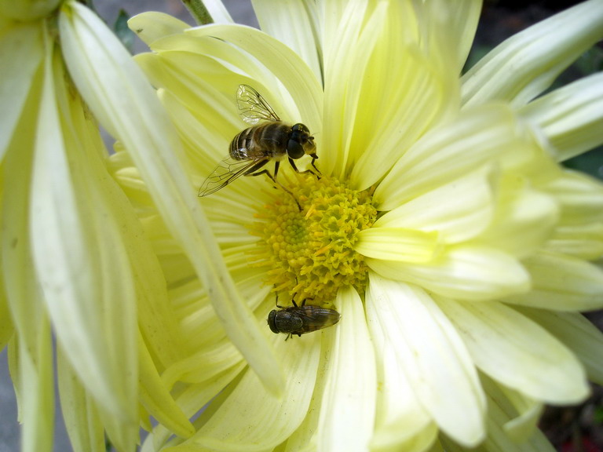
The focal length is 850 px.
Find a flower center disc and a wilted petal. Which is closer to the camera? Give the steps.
Flower center disc: pixel (314, 238), depth ≈ 13.8 cm
Wilted petal: pixel (83, 256), depth ≈ 10.4 cm
Depths: 10.4 < 13.8
Closer: wilted petal
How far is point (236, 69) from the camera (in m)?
0.139
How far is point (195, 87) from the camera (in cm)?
13.4
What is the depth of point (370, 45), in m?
0.122
